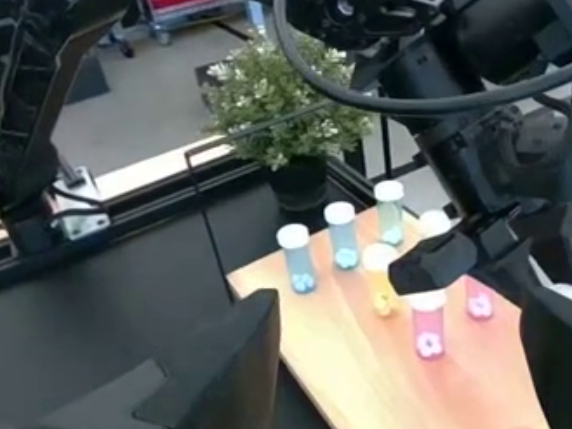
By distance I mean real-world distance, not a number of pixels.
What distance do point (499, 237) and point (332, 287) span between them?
0.204 meters

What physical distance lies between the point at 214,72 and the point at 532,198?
0.401 m

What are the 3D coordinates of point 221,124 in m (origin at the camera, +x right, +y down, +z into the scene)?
(-0.066, -0.096, 0.606)

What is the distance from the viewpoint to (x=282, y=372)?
49.4cm

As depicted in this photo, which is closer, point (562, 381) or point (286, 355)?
point (562, 381)

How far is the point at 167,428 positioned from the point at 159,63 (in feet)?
13.514

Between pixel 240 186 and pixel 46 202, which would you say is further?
pixel 240 186

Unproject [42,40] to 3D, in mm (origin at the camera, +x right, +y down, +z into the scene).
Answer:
(-198, -143, 483)

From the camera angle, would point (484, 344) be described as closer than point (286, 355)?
Yes

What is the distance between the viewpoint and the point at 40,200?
2.255 feet

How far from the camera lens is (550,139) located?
294mm

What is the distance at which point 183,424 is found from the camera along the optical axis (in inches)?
2.40

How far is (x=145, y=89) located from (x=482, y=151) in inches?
136.19

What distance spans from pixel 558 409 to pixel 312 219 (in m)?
0.591

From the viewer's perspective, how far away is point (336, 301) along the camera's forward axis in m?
0.491

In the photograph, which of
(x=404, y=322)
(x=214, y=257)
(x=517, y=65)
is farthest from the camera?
(x=214, y=257)

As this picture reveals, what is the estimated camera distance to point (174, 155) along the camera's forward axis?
2.846 feet

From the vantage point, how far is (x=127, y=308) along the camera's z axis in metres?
0.606

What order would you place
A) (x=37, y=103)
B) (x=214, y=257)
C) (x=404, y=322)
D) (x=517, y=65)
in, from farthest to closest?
(x=214, y=257)
(x=37, y=103)
(x=404, y=322)
(x=517, y=65)

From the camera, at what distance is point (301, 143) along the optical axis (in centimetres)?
58.8

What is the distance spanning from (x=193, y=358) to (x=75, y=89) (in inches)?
150.31

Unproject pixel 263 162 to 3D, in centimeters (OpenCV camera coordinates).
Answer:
(-2.2, -5.6, 60.6)

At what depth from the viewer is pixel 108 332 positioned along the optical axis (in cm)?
58.1
